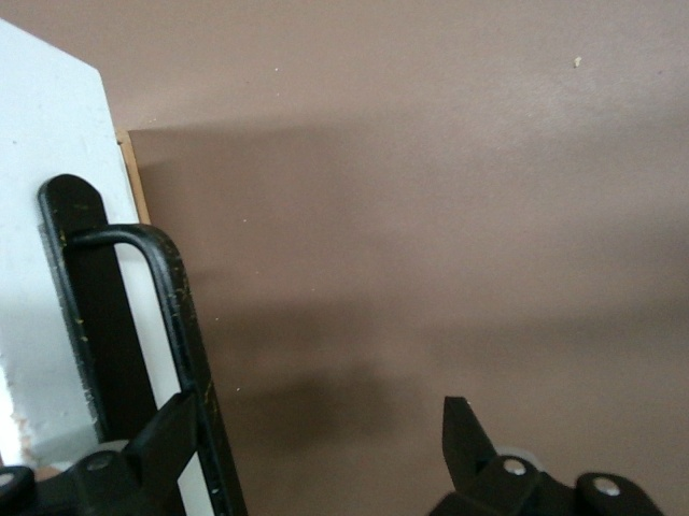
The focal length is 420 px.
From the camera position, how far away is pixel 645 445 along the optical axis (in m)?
0.282

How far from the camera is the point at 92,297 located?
146 mm

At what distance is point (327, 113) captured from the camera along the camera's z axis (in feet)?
0.937

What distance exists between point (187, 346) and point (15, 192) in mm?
75

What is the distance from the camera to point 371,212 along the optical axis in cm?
28.9

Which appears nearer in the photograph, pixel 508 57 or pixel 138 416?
pixel 138 416

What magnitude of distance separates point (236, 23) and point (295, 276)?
7.13 inches

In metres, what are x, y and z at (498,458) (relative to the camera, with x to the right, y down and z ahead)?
(0.040, 0.052, 0.111)

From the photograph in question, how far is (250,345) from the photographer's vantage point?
0.309 metres

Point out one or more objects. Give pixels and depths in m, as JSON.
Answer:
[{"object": "handle", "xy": [171, 290], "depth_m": 0.138}]

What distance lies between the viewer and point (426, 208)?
11.18 inches

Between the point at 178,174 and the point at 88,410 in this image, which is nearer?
the point at 88,410

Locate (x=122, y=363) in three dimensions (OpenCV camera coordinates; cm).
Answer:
(-8.3, 3.7, 15.2)

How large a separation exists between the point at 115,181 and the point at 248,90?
0.146 metres

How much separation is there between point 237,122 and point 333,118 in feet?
0.224

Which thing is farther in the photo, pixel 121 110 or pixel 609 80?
pixel 121 110

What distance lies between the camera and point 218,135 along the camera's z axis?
29.6cm

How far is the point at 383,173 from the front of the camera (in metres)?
0.285
